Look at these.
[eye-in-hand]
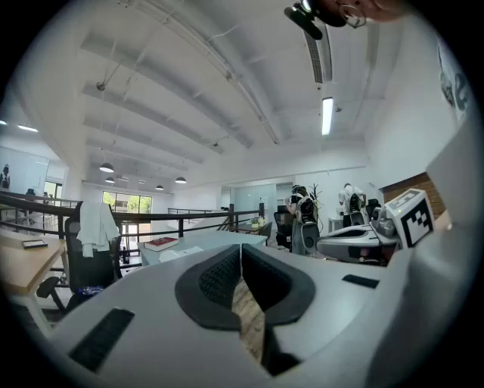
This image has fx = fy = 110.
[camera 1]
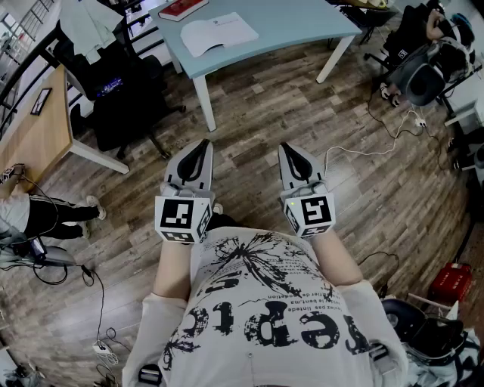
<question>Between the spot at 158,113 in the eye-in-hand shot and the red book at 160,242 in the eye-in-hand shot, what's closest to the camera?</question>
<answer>red book at 160,242 in the eye-in-hand shot</answer>
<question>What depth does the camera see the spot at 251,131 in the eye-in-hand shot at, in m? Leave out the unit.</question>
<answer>3.71</answer>
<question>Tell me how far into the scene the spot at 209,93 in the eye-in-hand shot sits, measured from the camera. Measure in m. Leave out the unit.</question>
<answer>2.15</answer>
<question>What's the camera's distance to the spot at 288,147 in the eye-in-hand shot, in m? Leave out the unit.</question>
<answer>3.91</answer>
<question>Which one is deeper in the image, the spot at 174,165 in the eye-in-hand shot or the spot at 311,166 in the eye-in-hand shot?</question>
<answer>spot at 174,165 in the eye-in-hand shot</answer>
